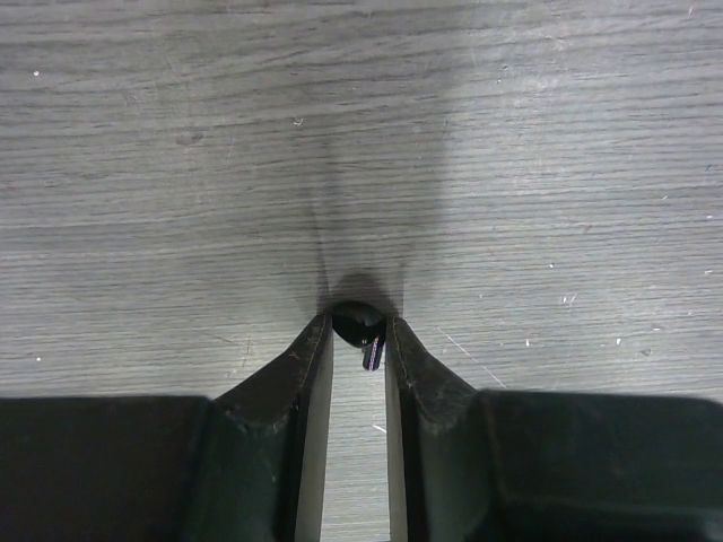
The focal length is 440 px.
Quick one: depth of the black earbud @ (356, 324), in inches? Roughly 5.6 in.
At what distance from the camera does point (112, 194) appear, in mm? Roughly 117 mm.
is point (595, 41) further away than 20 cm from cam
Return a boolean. False
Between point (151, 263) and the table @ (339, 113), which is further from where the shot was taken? Point (151, 263).
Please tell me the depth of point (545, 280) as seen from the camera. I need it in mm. Roughly 142 mm.
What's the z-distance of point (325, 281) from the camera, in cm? Roughly 13.8 cm.
